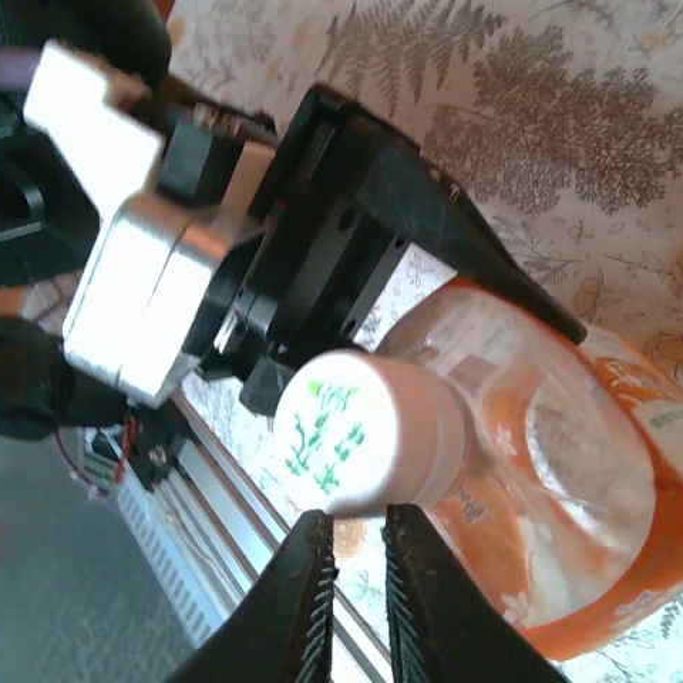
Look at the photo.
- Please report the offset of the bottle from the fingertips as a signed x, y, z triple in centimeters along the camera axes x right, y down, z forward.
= (4.9, -0.2, 2.5)
